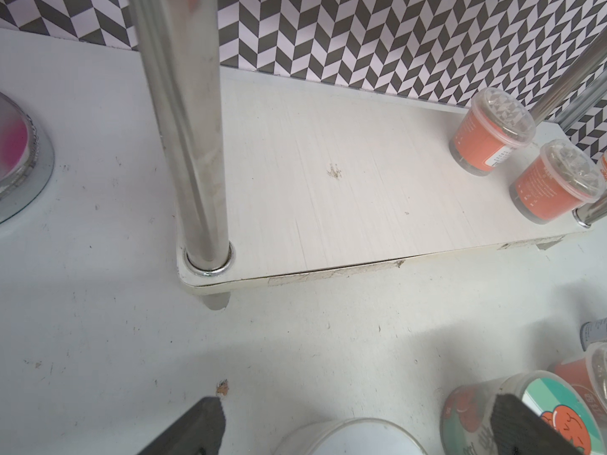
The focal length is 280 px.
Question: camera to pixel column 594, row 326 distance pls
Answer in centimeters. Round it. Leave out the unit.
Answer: 31

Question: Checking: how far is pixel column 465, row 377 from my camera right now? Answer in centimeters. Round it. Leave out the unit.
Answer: 26

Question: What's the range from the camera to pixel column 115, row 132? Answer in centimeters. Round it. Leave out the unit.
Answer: 32

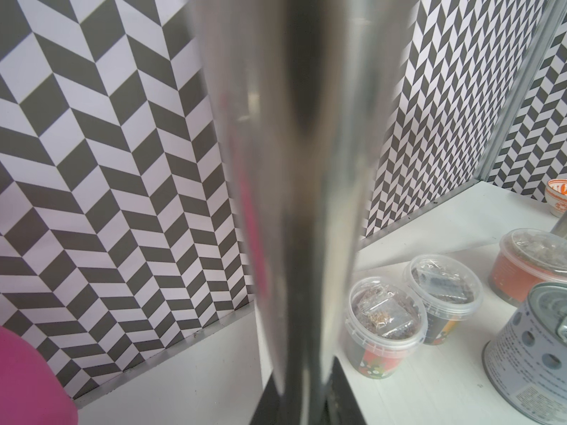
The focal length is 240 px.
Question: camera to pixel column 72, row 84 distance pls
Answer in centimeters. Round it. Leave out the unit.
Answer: 19

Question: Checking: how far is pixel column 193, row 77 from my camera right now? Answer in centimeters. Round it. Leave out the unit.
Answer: 23

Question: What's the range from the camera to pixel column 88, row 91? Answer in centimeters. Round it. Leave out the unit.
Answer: 19

